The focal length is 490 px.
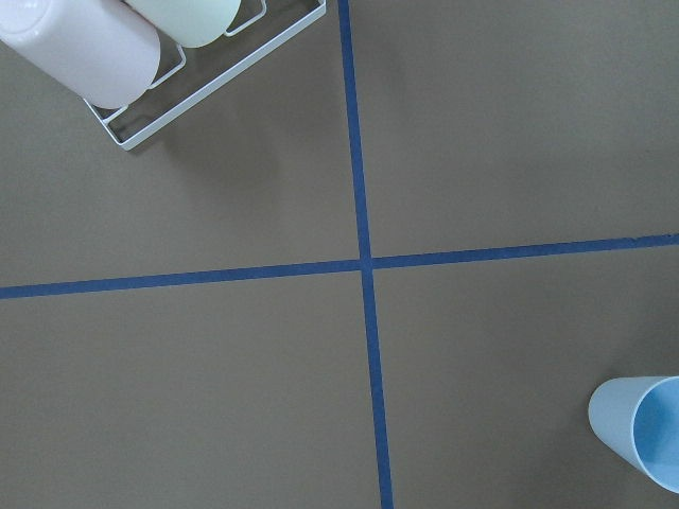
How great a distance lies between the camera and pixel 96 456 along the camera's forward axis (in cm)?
41.5

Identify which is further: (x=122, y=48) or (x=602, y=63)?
(x=602, y=63)

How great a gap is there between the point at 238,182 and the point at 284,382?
0.179m

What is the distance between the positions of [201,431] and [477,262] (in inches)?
10.87

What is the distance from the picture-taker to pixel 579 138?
0.438 m

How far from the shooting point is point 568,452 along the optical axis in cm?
41.0

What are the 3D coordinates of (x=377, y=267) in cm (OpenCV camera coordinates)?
(3.2, 0.9, 42.9)

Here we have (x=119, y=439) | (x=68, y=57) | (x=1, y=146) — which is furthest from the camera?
(x=1, y=146)

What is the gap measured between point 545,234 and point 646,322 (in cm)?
11.2

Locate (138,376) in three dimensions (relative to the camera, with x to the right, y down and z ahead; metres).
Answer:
(-0.172, 0.102, 0.421)

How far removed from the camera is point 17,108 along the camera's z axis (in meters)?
0.449

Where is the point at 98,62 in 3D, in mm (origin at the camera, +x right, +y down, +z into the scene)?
(-159, -129, 323)

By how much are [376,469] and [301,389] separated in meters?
0.090

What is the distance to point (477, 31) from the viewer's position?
0.451m

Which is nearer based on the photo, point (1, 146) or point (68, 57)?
point (68, 57)

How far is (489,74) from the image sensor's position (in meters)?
0.446

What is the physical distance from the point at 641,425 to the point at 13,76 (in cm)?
63.2

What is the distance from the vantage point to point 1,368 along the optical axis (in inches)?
16.68

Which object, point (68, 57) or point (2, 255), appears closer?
point (68, 57)

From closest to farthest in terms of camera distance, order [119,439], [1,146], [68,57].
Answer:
1. [68,57]
2. [119,439]
3. [1,146]

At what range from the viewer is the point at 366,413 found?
0.416 metres

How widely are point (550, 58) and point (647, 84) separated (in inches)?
3.56

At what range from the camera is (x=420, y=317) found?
0.423 metres
